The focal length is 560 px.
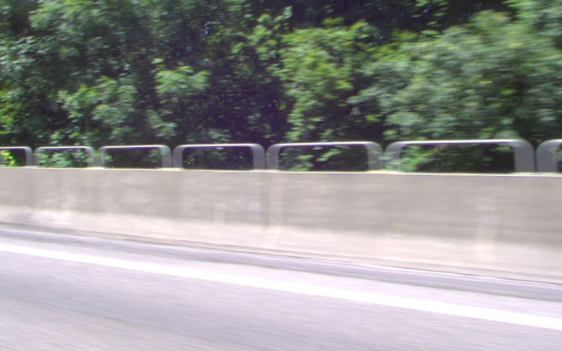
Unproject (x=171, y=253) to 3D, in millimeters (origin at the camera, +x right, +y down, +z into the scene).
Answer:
(-1680, 1138, 8493)

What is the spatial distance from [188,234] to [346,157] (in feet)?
29.3

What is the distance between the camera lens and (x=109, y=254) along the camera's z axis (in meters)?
8.46

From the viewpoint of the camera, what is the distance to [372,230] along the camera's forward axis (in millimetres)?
7689

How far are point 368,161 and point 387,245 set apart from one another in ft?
36.0

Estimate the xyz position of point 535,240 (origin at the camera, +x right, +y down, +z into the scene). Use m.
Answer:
(2.98, 0.73, 6.74)

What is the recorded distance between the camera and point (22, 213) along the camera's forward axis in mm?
11368

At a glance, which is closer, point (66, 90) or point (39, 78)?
point (39, 78)

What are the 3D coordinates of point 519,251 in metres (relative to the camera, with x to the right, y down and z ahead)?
(2.82, 0.87, 6.81)

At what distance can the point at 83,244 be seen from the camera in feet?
30.7

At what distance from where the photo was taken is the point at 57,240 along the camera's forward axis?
974cm

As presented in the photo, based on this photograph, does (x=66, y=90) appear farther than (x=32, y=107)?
No

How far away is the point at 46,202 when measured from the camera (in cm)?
1103

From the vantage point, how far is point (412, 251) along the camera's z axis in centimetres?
735

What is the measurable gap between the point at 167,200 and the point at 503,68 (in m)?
6.60

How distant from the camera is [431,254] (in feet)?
23.7

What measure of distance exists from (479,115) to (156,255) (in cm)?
695

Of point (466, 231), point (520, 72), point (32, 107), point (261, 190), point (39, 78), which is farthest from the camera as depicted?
point (32, 107)

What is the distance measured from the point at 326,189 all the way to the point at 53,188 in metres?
5.92

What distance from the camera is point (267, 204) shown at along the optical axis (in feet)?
27.9

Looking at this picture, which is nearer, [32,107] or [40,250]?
[40,250]

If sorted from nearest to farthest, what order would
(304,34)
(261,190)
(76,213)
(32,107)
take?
(261,190) < (76,213) < (304,34) < (32,107)

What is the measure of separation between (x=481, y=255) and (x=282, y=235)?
9.19ft
